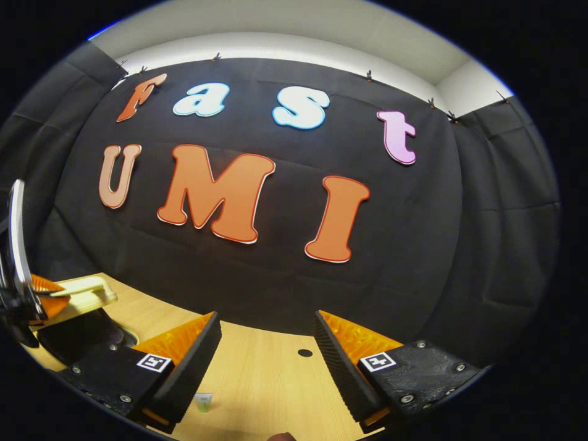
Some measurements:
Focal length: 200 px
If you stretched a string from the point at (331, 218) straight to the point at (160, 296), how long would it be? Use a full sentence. distance from the point at (331, 218) to the point at (160, 296) is roughly 29.1 inches
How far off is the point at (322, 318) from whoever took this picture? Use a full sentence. Along the camera's viewing axis, the point at (322, 318) is 5.1 inches out.
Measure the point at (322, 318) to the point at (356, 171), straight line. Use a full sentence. Between the point at (322, 318) and the point at (356, 171), the distance is 24.1 inches.
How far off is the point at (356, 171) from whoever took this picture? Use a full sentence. From the lens, the point at (356, 171) is about 25.3 inches away.
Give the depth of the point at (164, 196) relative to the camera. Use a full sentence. The point at (164, 196) has a depth from the camera of 23.4 inches.
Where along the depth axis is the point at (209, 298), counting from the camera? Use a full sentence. The point at (209, 298) is at a depth of 24.5 inches.
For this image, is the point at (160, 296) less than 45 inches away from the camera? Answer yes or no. yes
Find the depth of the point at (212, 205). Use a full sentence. From where the picture was taken, the point at (212, 205) is about 23.9 inches away.
